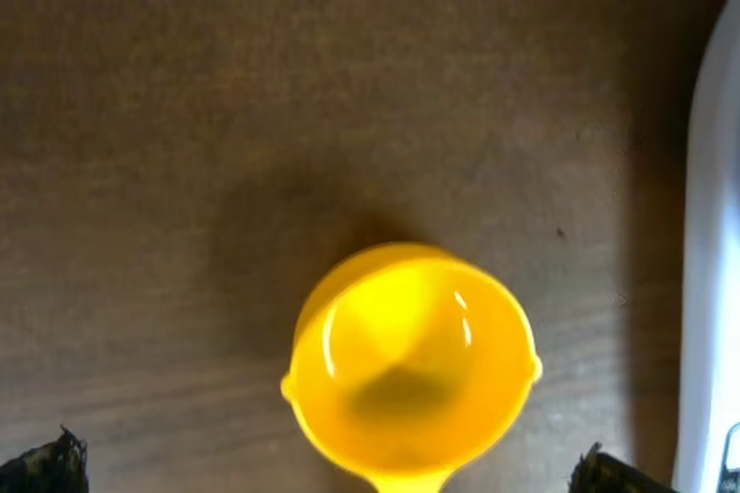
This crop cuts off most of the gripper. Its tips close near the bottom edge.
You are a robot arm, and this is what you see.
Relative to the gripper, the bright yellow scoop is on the right.
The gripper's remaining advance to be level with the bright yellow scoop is 7 centimetres.
